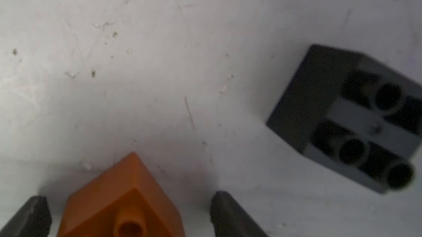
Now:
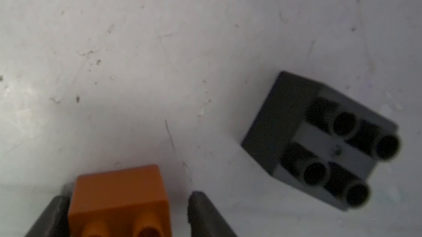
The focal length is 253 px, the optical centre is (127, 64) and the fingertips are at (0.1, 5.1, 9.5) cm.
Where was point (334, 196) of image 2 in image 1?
[372, 177]
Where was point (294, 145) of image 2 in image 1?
[327, 122]
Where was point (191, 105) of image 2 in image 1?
[213, 81]
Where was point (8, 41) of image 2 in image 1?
[22, 12]
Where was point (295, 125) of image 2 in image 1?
[329, 101]
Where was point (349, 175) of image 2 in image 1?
[389, 155]
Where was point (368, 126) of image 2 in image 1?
[413, 102]
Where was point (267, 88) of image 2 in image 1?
[296, 63]
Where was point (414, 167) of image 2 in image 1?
out of view
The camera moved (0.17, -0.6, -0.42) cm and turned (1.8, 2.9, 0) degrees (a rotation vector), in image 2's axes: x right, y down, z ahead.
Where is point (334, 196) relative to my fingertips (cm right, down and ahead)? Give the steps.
Match in image 1: (372, 177)
Lens distortion: small
Without the rotation = (372, 177) rotated by (-1.8, -2.9, 0) degrees = (352, 181)
Parallax in x = 352 − 334 = 18 px
Pixels from centre = 352 − 127 = 225 px
Depth = (focal length × move right − pixels from centre × move ahead) ÷ parallax = (253 × 0.17 − 225 × (-0.42)) ÷ 18 = (43.01 − (-94.5)) ÷ 18 = 137.51 ÷ 18 = 7.6 cm
Right of the camera ≈ 6.2 cm
Down from the camera ≈ 3.8 cm
Offset = (right, down, depth) − fingertips = (6.2, 3.8, 7.6) − (0.1, 5.1, 9.5) = (6.1, -1.3, -1.9) cm
Would the fingertips close on that exact spot? no
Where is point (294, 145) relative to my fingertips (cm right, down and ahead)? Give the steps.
Match in image 1: (327, 122)
Lens distortion: small
Without the rotation = (327, 122) rotated by (-1.8, -2.9, 0) degrees = (308, 128)
Parallax in y = 128 − 145 = -17 px
Pixels from centre = 128 − 64 = 64 px
Depth = (focal length × move down − pixels from centre × move ahead) ÷ parallax = (253 × (-0.6) − 64 × (-0.42)) ÷ (-17) = (-151.8 − (-26.88)) ÷ (-17) = -124.92 ÷ (-17) = 7.3 cm
Right of the camera ≈ 4.9 cm
Down from the camera ≈ 2.2 cm
Offset = (right, down, depth) − fingertips = (4.9, 2.2, 7.3) − (0.1, 5.1, 9.5) = (4.8, -2.9, -2.2) cm
Would the fingertips close on that exact spot? no
